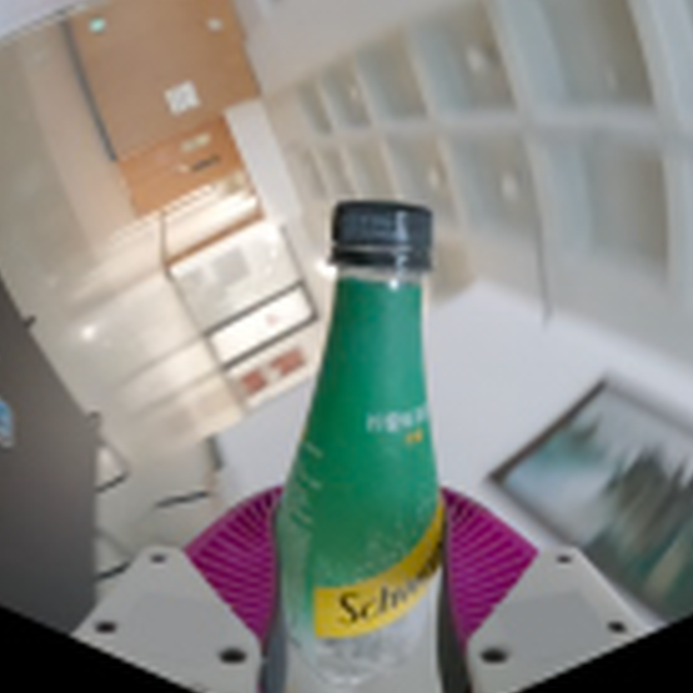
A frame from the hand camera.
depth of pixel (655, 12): 1.19 meters
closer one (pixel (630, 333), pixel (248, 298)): pixel (630, 333)
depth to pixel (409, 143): 4.20 meters
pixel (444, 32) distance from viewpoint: 2.67 meters
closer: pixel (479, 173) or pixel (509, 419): pixel (509, 419)
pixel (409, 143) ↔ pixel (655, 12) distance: 3.17 meters
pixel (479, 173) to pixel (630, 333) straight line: 1.83 meters
